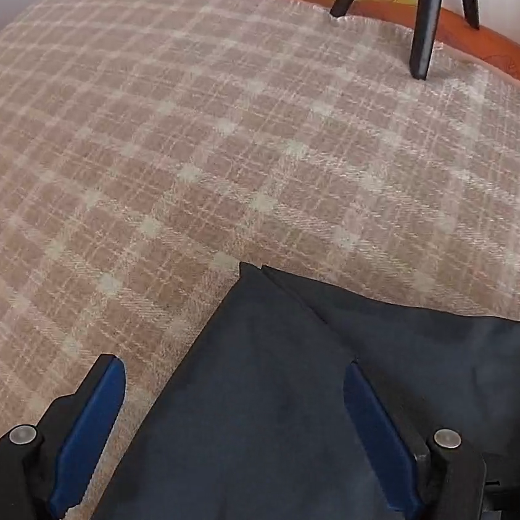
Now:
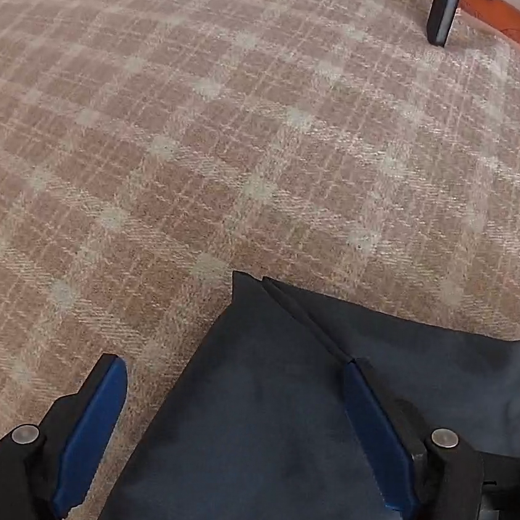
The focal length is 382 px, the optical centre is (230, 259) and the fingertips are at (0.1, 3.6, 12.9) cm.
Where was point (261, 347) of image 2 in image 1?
[259, 317]
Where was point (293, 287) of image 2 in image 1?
[287, 273]
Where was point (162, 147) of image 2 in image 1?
[189, 173]
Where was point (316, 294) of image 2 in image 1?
[305, 279]
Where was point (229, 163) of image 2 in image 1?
[240, 184]
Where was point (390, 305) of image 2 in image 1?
[368, 291]
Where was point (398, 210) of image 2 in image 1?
[376, 216]
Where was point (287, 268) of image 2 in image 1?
[283, 262]
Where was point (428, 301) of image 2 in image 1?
[402, 289]
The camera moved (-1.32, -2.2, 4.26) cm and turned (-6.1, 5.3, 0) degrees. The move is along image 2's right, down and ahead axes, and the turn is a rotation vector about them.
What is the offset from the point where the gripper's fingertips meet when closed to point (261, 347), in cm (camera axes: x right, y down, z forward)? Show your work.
Same point in image 1: (259, 317)
Lens distortion: small
Without the rotation = (259, 317) rotated by (6.1, -5.3, 0) degrees = (223, 276)
Shift in y = 276 - 347 = -71 px
Pixels from centre = 276 - 259 = 17 px
Depth = (focal length × move down - pixels from centre × move ahead) / shift = (382 × (-2.2) - 17 × 4.26) / (-71) = (-840.4 - 72.42) / (-71) = -912.82 / (-71) = 12.9 cm
Right of the camera = (x - centre x) × depth / focal length = (261 - 230) × 12.9 / 382 = 1.0 cm
Down from the camera = (y - centre y) × depth / focal length = (347 - 259) × 12.9 / 382 = 3.0 cm
From the fingertips = (right, down, depth) - fingertips = (1.0, 3.0, 12.9) - (0.1, 3.6, 12.9) = (0.9, -0.6, 0.0) cm
If I closed now, would that point be between the fingertips? yes
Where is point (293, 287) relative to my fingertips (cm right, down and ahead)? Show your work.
Same point in image 1: (287, 273)
Lens distortion: small
Without the rotation = (287, 273) rotated by (6.1, -5.3, 0) degrees = (251, 232)
Shift in y = 232 - 287 = -55 px
Pixels from centre = 232 - 259 = -27 px
Depth = (focal length × move down - pixels from centre × move ahead) / shift = (382 × (-2.2) - (-27) × 4.26) / (-55) = (-840.4 - (-115.02)) / (-55) = -725.38 / (-55) = 13.2 cm
Right of the camera = (x - centre x) × depth / focal length = (293 - 230) × 13.2 / 382 = 2.2 cm
Down from the camera = (y - centre y) × depth / focal length = (287 - 259) × 13.2 / 382 = 1.0 cm
From the fingertips = (right, down, depth) - fingertips = (2.2, 1.0, 13.2) - (0.1, 3.6, 12.9) = (2.1, -2.6, 0.3) cm
If I closed now, would that point be between the fingertips? no
